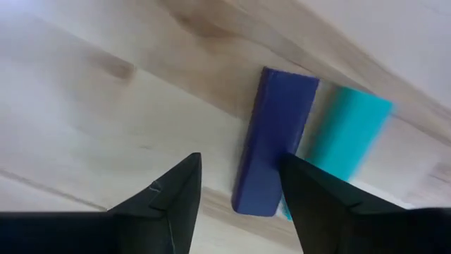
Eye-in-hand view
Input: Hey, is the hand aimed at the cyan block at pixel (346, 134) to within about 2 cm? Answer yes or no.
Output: No.
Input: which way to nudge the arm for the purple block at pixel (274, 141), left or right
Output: Confirmed: right.
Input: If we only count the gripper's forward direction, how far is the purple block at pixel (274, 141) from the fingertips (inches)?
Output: 0.2 in in the pointing direction.
